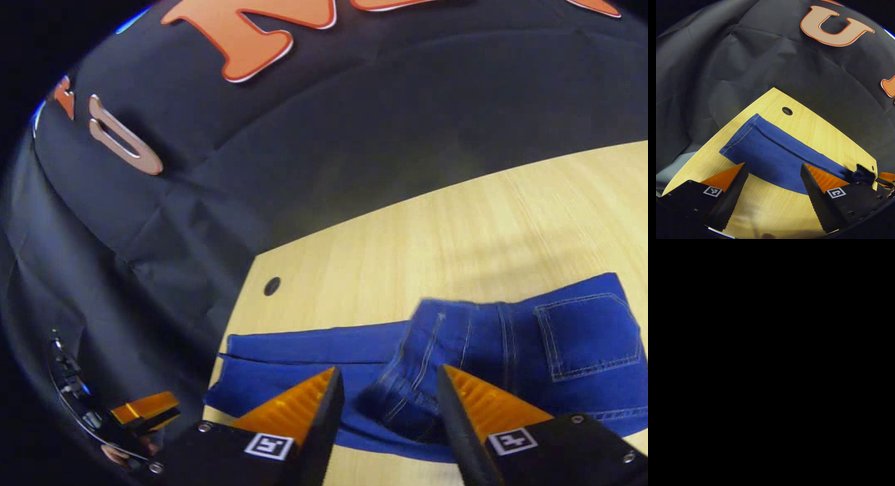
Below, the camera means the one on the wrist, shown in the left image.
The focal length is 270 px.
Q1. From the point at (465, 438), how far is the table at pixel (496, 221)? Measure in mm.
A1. 387 mm

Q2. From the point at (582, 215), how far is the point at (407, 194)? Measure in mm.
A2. 325 mm

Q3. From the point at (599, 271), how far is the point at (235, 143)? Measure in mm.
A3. 577 mm

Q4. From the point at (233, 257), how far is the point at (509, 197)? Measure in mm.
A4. 699 mm

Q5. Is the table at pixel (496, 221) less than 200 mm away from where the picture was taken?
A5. no

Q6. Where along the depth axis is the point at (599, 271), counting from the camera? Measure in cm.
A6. 18.7 cm

